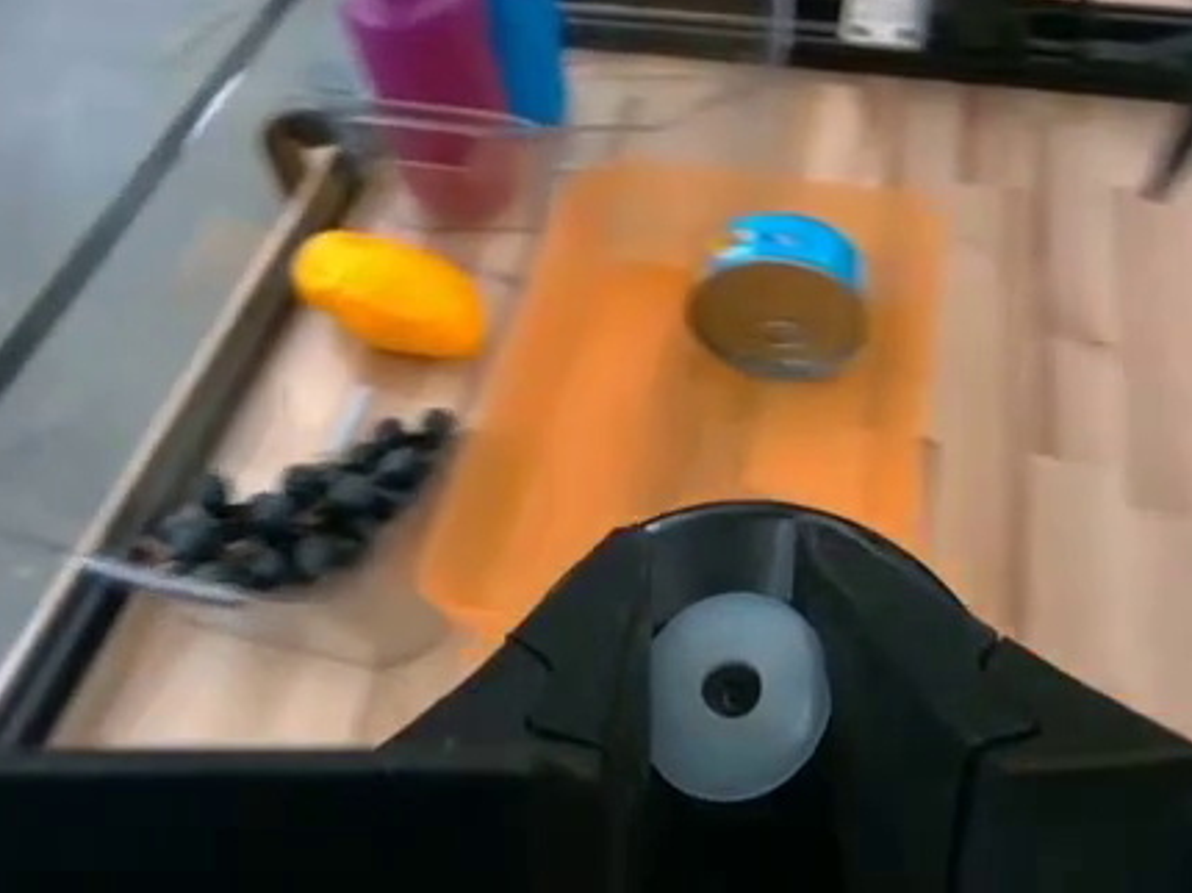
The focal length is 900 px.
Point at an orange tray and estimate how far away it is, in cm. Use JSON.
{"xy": [627, 431], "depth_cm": 45.4}
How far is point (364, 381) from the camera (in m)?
0.480
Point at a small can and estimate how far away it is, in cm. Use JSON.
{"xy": [777, 309], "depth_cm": 42.7}
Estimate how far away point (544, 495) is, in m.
0.436
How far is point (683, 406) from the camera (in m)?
0.460
